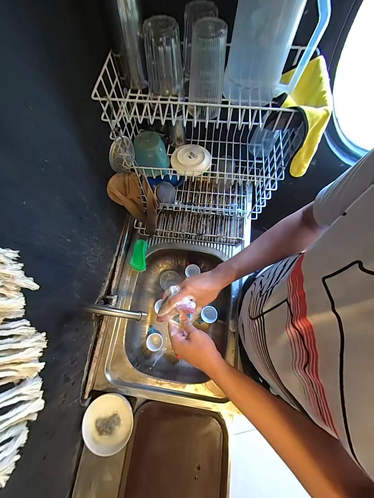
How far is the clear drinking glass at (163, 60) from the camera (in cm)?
41.2
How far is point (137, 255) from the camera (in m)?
0.724
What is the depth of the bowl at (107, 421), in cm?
59.7
